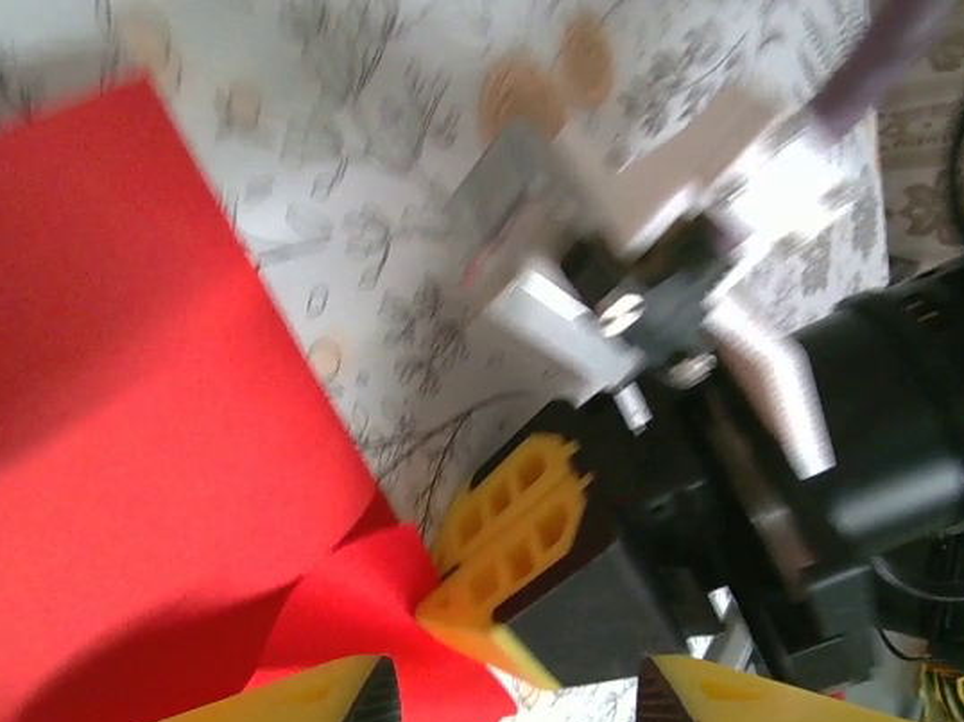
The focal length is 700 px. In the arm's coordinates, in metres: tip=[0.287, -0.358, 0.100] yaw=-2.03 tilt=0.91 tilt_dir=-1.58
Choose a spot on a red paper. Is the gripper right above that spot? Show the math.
Red paper: at (108, 446)
Going straight down, the gripper lands at: (226, 572)
Error right in the picture ≈ -0.021 m
Error up in the picture ≈ 0.030 m
Picture right, in the arm's axes = (cos(yaw), sin(yaw)) = (cos(-2.03), sin(-2.03)) = (-0.443, -0.896)
Picture up, in the arm's axes = (-sin(yaw), cos(yaw)) = (0.896, -0.443)
Move = error right × picture right + error up × picture up = -0.021 × (-0.443, -0.896) + 0.030 × (0.896, -0.443) = (0.036, 0.006) m
Goal = tip + move = (0.287, -0.358) + (0.036, 0.006) = (0.323, -0.352) m
Length of the move = √(0.036² + 0.006²) = 0.036 m
Lined up (within 0.02 m)? 0.036 ≥ 0.02, so no
